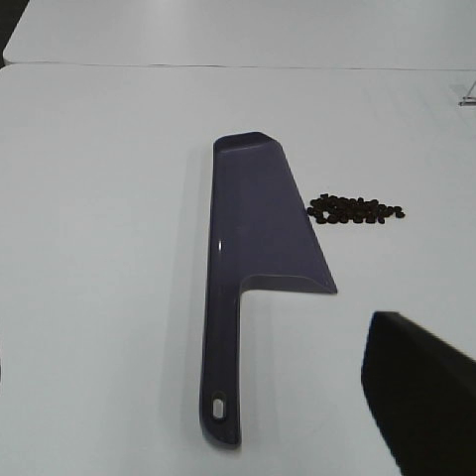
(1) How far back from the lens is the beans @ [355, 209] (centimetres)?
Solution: 50.4 centimetres
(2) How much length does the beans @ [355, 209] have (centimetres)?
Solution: 9.6 centimetres
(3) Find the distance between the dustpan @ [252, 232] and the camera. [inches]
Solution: 18.7 inches
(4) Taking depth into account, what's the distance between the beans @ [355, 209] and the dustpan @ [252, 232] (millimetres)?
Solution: 116 millimetres
